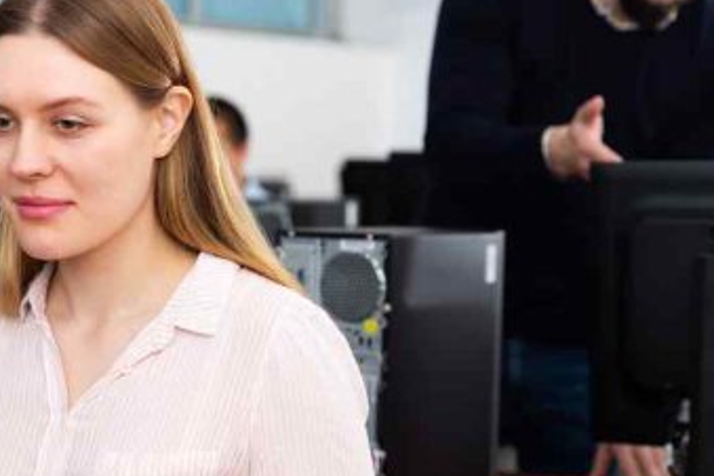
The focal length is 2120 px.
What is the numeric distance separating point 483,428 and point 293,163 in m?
6.18

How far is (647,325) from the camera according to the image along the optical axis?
2619mm

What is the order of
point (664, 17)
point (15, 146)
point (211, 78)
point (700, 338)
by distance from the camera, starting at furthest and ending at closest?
point (211, 78), point (664, 17), point (700, 338), point (15, 146)

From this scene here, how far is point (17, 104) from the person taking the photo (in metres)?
1.77

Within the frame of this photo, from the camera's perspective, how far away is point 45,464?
5.97ft

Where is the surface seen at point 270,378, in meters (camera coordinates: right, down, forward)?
(-0.07, 0.12, 1.82)

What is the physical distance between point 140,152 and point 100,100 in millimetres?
62

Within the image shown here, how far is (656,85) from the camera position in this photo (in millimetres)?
3264

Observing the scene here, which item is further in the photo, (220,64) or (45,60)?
(220,64)

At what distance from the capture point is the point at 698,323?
251 centimetres

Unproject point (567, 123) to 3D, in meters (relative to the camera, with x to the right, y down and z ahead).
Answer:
(0.32, -0.18, 3.25)

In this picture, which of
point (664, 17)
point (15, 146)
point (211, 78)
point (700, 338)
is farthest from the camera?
point (211, 78)

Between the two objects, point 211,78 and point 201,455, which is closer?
point 201,455

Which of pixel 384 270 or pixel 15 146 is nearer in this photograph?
pixel 15 146

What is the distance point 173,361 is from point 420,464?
37.3 inches

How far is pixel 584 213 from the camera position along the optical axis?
3.20 meters

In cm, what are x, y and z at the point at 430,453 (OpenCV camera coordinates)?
(10, 28, 275)

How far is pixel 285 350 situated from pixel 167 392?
108 mm

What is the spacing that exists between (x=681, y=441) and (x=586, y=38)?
2.71 feet

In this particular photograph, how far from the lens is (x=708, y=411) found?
2508mm

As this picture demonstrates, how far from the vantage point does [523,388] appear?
3239 mm

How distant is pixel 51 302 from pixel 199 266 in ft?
0.48

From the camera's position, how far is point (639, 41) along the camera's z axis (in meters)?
3.25
